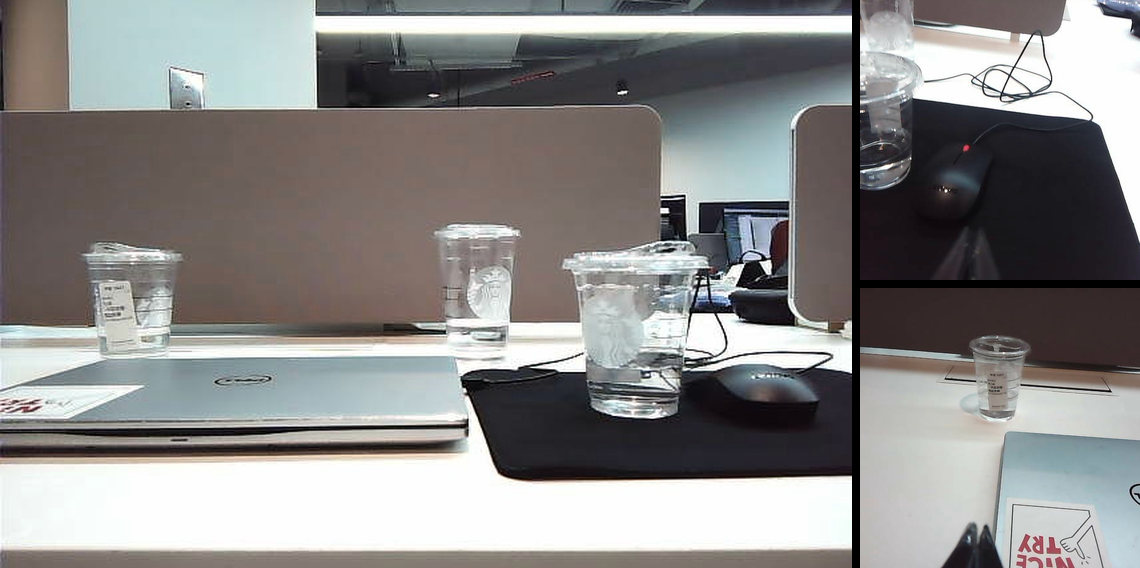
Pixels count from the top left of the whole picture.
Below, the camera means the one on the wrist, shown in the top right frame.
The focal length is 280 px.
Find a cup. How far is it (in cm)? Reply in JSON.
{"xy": [868, 125], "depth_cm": 21.8}
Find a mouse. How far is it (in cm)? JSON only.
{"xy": [951, 183], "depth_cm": 24.5}
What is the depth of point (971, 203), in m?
0.242
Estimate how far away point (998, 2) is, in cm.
62.6
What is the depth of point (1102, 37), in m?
0.767
